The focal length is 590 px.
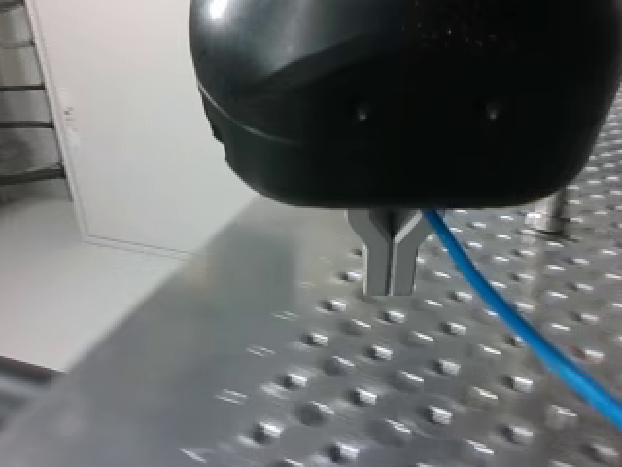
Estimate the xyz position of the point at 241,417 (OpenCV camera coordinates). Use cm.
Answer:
(-1.8, 4.8, 15.3)

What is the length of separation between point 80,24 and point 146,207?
0.445 metres

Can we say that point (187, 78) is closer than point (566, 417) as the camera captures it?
No

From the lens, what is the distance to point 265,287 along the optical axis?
210mm

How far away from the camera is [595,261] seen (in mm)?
224

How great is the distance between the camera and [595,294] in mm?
203

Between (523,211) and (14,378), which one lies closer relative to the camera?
(14,378)

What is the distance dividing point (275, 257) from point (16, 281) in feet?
4.750

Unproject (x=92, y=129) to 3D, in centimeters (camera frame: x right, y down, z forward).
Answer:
(-53.4, -25.4, 149.5)

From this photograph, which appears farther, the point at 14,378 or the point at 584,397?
the point at 14,378

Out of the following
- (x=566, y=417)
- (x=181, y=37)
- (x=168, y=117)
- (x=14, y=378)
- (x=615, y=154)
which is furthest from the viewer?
(x=168, y=117)

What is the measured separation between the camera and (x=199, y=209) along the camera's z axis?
1491mm

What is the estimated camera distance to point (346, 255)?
230mm

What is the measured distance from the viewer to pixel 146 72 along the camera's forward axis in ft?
4.509

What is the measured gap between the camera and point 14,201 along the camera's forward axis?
190.8cm

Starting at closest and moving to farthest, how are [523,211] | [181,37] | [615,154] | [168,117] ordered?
1. [523,211]
2. [615,154]
3. [181,37]
4. [168,117]

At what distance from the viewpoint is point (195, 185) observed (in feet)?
4.805

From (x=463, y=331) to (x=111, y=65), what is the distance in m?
1.375

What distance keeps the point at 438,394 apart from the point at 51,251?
1630mm

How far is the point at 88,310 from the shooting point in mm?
1372

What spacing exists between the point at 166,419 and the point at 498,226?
0.530ft

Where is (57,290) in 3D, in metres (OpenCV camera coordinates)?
(-0.604, 0.138, 1.449)

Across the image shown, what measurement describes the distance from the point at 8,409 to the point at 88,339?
114.6cm
